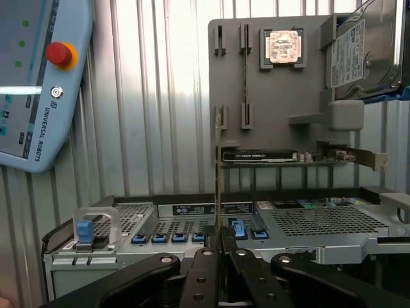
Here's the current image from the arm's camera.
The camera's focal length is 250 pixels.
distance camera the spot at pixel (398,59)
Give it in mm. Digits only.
222
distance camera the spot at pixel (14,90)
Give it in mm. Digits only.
357
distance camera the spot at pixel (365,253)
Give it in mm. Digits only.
234
